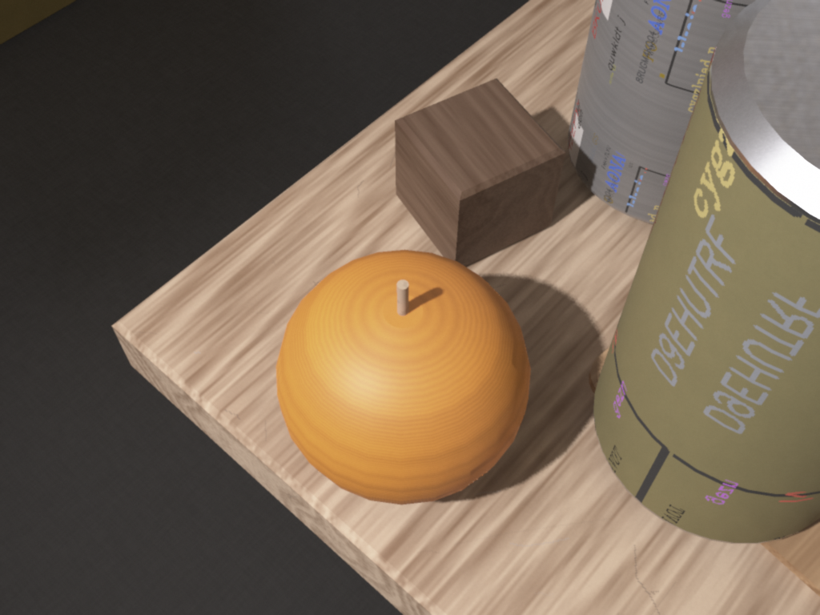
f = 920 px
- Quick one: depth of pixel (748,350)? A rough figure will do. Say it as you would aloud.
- Six inches.
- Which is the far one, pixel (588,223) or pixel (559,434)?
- Pixel (588,223).
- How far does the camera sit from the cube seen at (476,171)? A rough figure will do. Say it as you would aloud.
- Ten inches.
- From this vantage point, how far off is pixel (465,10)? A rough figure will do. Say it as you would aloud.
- Sixty-one inches.
